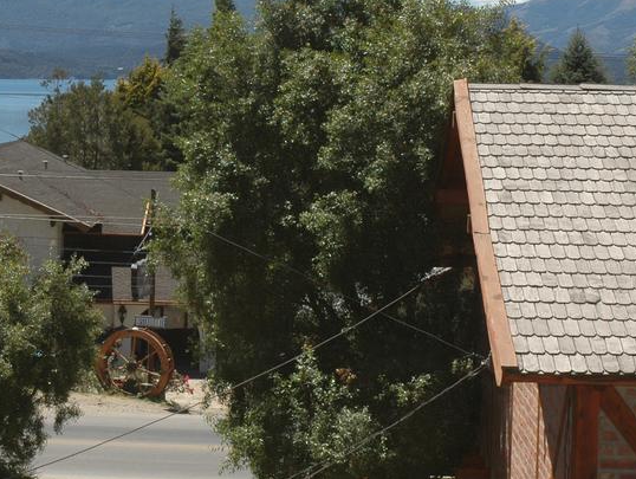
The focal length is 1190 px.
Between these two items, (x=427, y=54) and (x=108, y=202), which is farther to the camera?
(x=108, y=202)

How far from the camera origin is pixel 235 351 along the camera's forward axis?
49.3ft

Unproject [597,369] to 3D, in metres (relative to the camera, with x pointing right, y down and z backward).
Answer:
(1.91, 0.89, -8.16)

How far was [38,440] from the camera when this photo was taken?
67.3ft

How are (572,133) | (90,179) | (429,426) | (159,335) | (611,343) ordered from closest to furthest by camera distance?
(611,343)
(572,133)
(429,426)
(159,335)
(90,179)

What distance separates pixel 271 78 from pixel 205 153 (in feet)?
4.11

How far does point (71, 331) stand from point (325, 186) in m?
7.50

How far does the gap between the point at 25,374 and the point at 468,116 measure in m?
11.3

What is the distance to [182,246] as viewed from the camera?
15359 mm

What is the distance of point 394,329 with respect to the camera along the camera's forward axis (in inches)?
561

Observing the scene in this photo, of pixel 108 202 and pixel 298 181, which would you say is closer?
pixel 298 181

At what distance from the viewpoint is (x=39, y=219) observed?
139ft

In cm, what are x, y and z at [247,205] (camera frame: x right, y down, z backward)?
(-87, -43, -1468)

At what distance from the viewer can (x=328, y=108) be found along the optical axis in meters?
14.6

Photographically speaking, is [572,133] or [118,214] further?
[118,214]

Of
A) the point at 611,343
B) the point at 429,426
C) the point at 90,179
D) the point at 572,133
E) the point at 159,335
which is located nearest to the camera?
the point at 611,343

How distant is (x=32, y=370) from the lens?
19790 mm

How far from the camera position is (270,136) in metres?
14.8

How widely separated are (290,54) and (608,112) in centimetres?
495

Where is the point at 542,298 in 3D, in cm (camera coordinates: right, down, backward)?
(164, 43, -869)

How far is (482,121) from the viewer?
35.7 feet

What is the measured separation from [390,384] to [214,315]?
9.66 feet

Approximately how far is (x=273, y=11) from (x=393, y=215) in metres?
3.35
